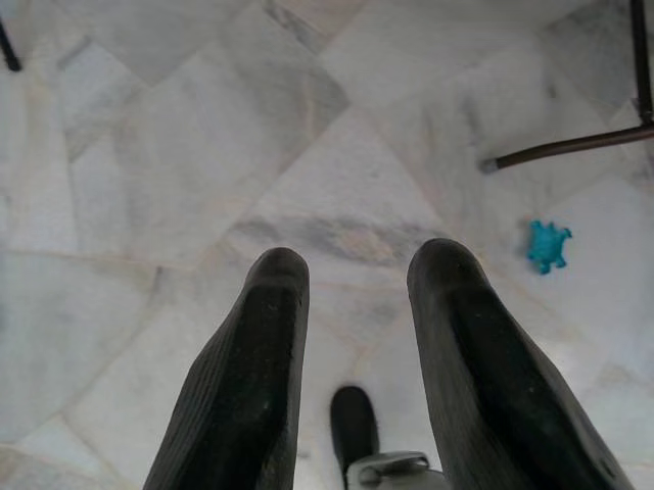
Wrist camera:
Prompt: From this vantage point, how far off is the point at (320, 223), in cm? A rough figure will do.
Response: Approximately 72 centimetres.

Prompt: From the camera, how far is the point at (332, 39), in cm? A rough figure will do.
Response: Roughly 86 centimetres.

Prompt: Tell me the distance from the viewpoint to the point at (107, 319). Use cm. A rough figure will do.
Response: 69 centimetres or so.

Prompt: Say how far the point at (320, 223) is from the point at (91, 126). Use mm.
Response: Looks like 509 millimetres.

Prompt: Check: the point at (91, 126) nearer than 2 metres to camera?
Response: yes

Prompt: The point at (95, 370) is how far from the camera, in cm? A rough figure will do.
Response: Somewhere near 67 centimetres.

